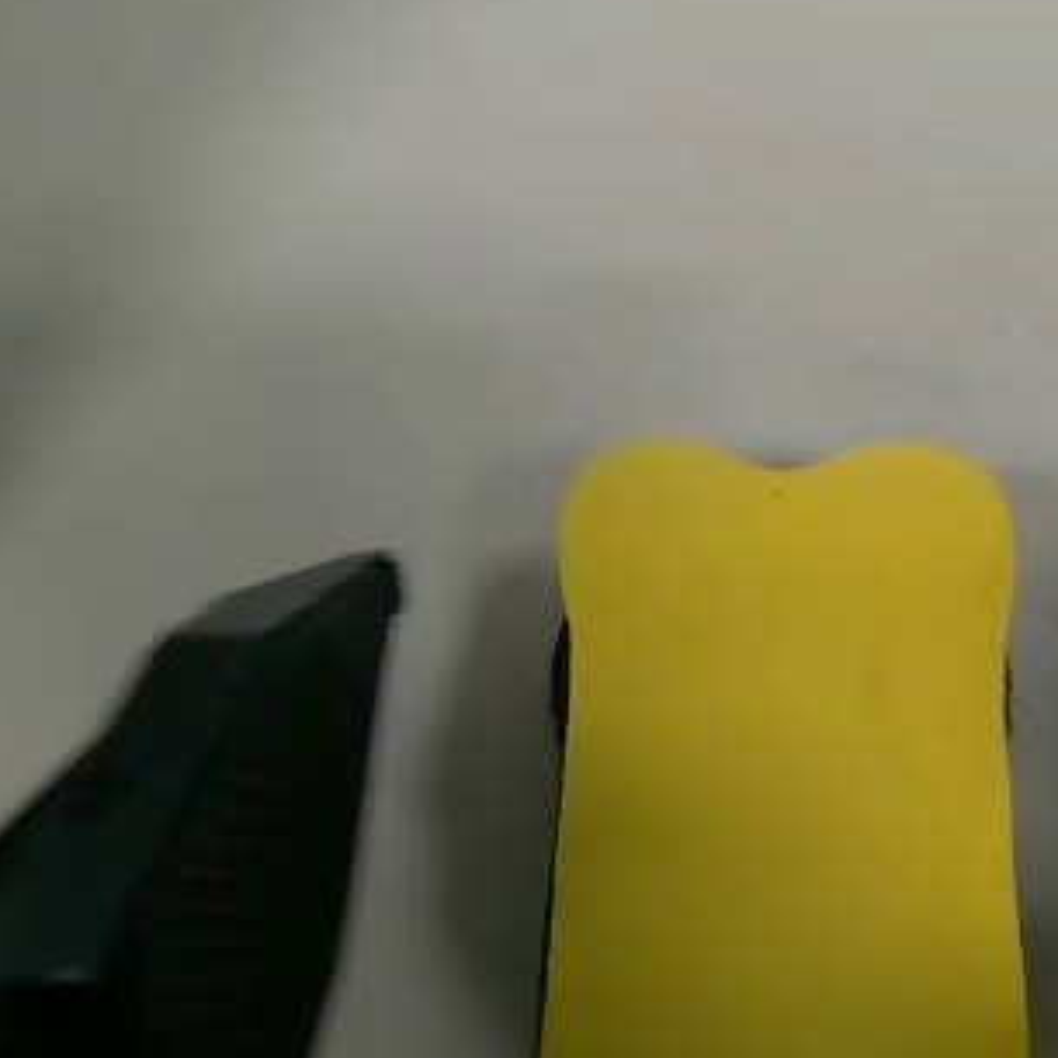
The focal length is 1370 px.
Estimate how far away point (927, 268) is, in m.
0.128
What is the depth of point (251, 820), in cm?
7.2
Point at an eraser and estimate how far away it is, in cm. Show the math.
Location: (785, 862)
Opposite edges: (553, 875), (1014, 875)
Apparent span = 1014 - 553 = 461 px
Actual span ~ 3.0 cm
Distance from the camera = focal length * actual span / apparent span = 1370 * 3.0 / 461 = 8.9 cm
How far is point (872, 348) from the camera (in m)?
0.124
